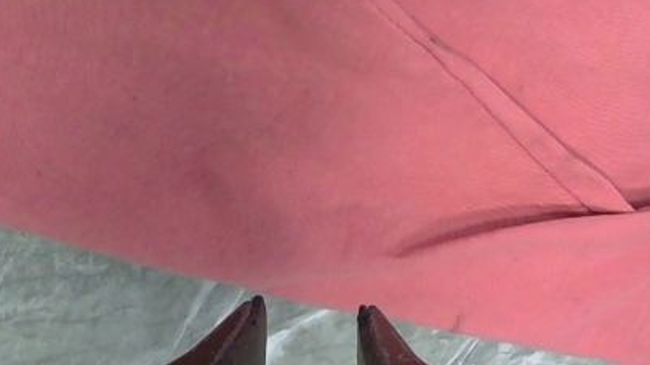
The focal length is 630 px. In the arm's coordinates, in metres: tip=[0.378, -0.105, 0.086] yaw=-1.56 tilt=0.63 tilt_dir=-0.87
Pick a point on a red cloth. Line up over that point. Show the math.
Red cloth: at (445, 90)
Where the gripper would land: (209, 202)
Gap right in the image ≈ 0.090 m
Gap up in the image ≈ 0.028 m
Image right, in the arm's axes = (cos(yaw), sin(yaw)) = (cos(-1.56), sin(-1.56)) = (0.011, -1.000)
Image up, in the arm's axes = (-sin(yaw), cos(yaw)) = (1.000, 0.011)
Move = gap right × image right + gap up × image up = 0.090 × (0.011, -1.000) + 0.028 × (1.000, 0.011) = (0.029, -0.090) m
Target = tip + move = (0.378, -0.105) + (0.029, -0.090) = (0.407, -0.195) m
Length of the move = √(0.029² + (-0.090)²) = 0.095 m
Lined up before moving (within 0.02 m)? 0.095 ≥ 0.02, so no
